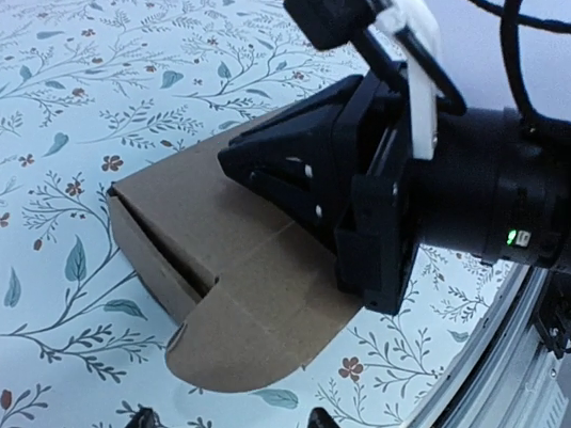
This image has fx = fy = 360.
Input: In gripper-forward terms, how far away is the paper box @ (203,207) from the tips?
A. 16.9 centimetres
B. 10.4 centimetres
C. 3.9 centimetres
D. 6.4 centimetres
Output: B
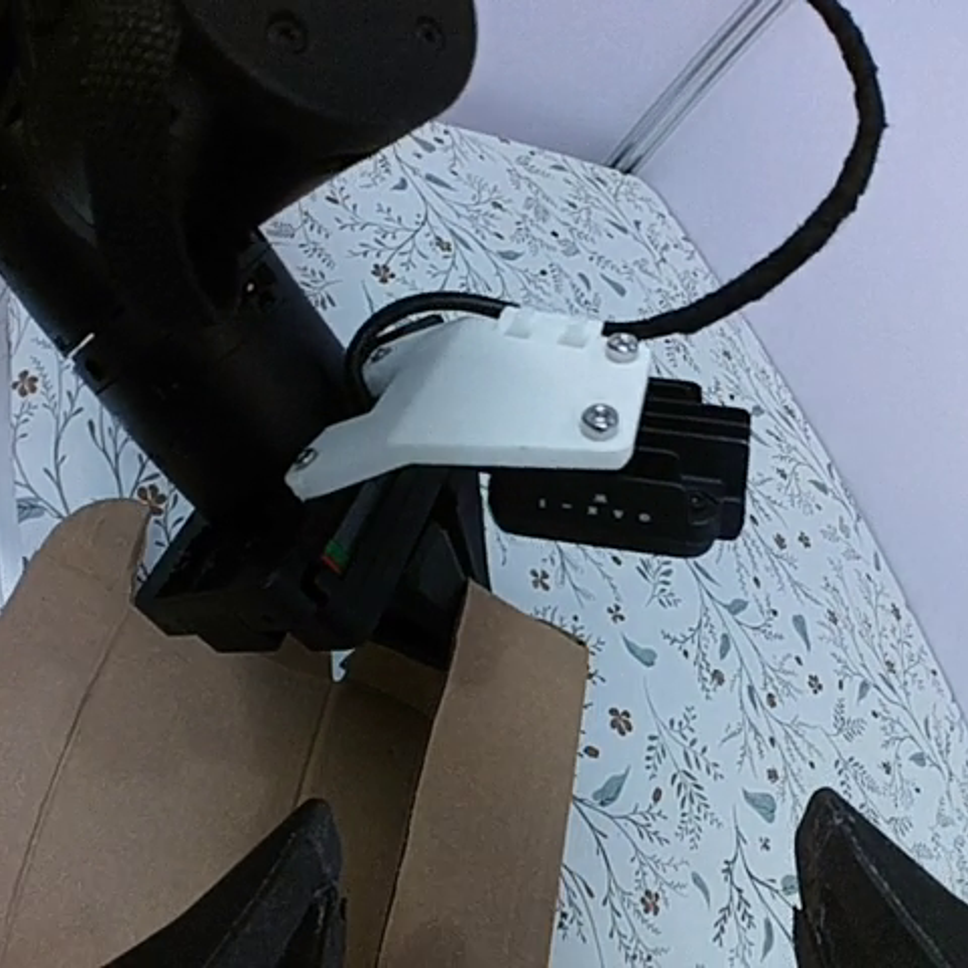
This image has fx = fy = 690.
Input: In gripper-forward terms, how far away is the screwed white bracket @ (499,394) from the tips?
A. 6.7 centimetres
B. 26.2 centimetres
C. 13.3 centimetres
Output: A
